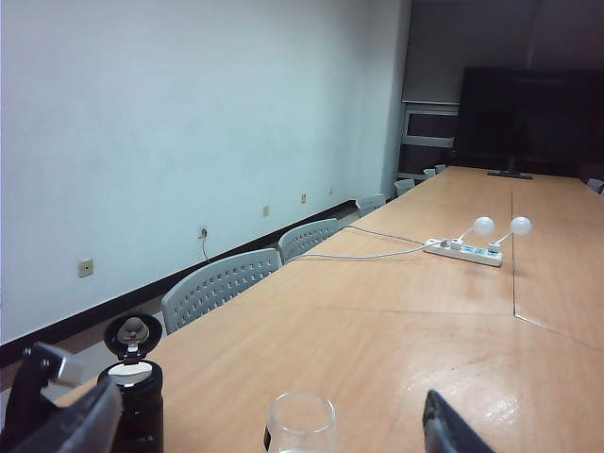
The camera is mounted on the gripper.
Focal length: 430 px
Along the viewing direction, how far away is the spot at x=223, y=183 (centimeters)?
Approximately 344.4 cm
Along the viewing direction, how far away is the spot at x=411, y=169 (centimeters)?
Approximately 625.4 cm
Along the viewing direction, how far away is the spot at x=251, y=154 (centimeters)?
Approximately 372.1 cm
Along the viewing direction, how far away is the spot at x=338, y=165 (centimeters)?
Approximately 550.4 cm
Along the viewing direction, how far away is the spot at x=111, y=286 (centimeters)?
Approximately 265.3 cm
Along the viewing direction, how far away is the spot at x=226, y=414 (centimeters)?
Approximately 70.5 cm
